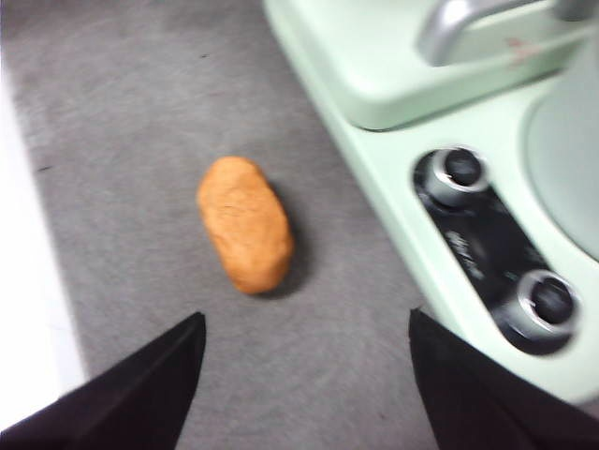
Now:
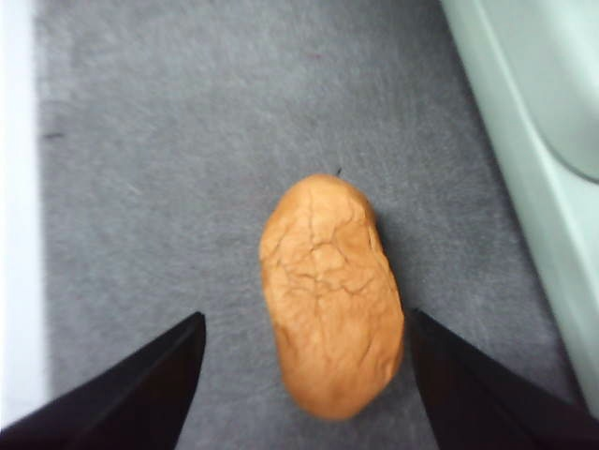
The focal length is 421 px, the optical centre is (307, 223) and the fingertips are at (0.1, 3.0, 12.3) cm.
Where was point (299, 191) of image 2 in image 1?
[216, 165]
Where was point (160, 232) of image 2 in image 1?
[131, 215]
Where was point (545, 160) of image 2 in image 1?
[348, 128]
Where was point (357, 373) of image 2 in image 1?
[264, 249]
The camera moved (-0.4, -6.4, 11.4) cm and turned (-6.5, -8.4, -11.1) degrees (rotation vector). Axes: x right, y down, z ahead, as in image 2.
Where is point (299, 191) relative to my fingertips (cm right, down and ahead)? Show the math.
Same point in image 1: (216, 165)
Lens distortion: small
With the camera's turn undone = (216, 165) rotated by (6.5, 8.4, 11.1) degrees = (295, 106)
Shift in y = 106 − 191 = -85 px
Pixels from centre = 106 − 223 = -117 px
Depth = (focal length × move down − pixels from centre × move ahead) / shift = (421 × (-6.4) − (-117) × 11.4) / (-85) = (-2694.4 − (-1333.8)) / (-85) = -1360.6 / (-85) = 16.0 cm
Right of the camera = (x − centre x) × depth / focal length = (299 − 307) × 16.0 / 421 = -0.3 cm
Down from the camera = (y − centre y) × depth / focal length = (191 − 223) × 16.0 / 421 = -1.2 cm
From the fingertips = (right, down, depth) − fingertips = (-0.3, -1.2, 16.0) − (0.1, 3.0, 12.3) = (-0.4, -4.2, 3.7) cm
Would the fingertips close on that exact spot? no
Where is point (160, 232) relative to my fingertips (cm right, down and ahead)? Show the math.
Same point in image 1: (131, 215)
Lens distortion: small
With the camera's turn undone = (131, 215) rotated by (6.5, 8.4, 11.1) degrees = (207, 142)
Shift in y = 142 − 232 = -90 px
Pixels from centre = 142 − 223 = -81 px
Depth = (focal length × move down − pixels from centre × move ahead) / shift = (421 × (-6.4) − (-81) × 11.4) / (-90) = (-2694.4 − (-923.4)) / (-90) = -1771 / (-90) = 19.7 cm
Right of the camera = (x − centre x) × depth / focal length = (160 − 307) × 19.7 / 421 = -6.9 cm
Down from the camera = (y − centre y) × depth / focal length = (232 − 223) × 19.7 / 421 = 0.4 cm
From the fingertips = (right, down, depth) − fingertips = (-6.9, 0.4, 19.7) − (0.1, 3.0, 12.3) = (-7.0, -2.6, 7.4) cm
Would the fingertips close on that exact spot? no
